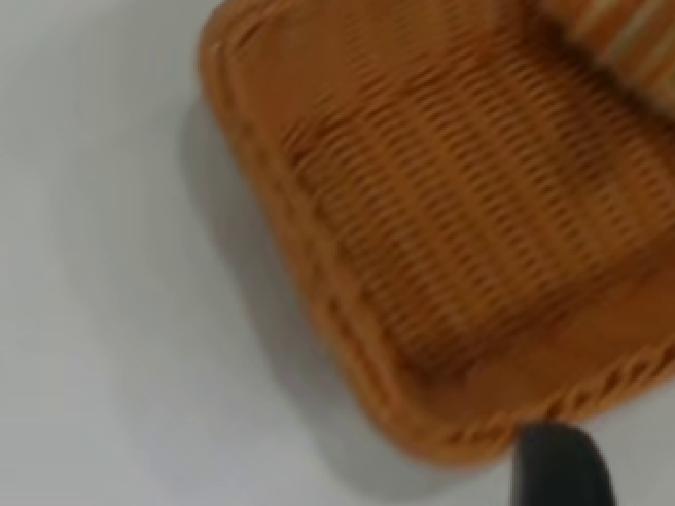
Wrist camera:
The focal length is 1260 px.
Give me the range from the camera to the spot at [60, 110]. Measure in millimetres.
The depth is 544 millimetres.
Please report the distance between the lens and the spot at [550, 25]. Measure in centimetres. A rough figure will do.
57 centimetres.
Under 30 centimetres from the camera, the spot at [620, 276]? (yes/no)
No.
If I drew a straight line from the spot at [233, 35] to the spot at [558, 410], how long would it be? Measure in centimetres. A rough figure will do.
Just about 18 centimetres.
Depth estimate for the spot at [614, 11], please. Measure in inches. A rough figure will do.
About 21 inches.
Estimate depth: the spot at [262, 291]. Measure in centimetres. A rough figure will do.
Roughly 53 centimetres.
